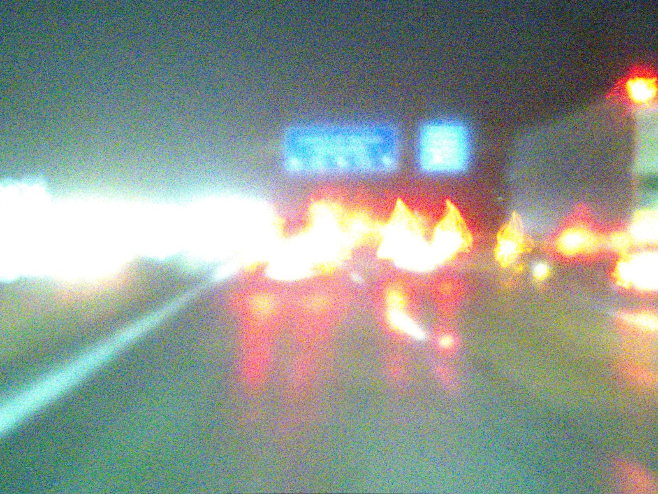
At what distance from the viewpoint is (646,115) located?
25.1 meters

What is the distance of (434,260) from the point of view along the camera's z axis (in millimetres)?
39435

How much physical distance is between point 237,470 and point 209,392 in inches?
153

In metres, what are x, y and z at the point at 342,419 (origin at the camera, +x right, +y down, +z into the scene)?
(0.11, 1.35, 11.11)

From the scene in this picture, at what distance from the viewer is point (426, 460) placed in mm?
9275

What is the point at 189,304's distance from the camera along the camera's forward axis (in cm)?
2684

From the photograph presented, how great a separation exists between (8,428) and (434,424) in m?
3.24

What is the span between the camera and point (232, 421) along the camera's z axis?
1103 cm

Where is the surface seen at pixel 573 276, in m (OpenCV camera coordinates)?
(6.22, 0.74, 35.95)

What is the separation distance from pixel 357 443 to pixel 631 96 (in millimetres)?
18203

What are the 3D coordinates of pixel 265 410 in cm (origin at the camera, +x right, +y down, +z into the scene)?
(-52, 133, 1156)

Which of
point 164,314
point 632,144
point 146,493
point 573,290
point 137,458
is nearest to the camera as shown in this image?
point 146,493

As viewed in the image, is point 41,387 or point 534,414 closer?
point 534,414

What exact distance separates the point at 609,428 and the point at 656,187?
1475 centimetres

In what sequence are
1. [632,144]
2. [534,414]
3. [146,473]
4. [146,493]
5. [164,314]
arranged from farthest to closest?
[632,144] → [164,314] → [534,414] → [146,473] → [146,493]

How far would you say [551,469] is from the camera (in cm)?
893

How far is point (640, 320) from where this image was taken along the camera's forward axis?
2502 centimetres

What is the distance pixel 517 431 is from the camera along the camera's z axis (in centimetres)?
1064

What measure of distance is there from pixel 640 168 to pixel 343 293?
287 inches

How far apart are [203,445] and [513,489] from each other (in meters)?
2.47

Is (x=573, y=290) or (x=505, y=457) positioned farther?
(x=573, y=290)

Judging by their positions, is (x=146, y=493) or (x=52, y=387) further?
(x=52, y=387)

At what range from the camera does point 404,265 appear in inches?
1561
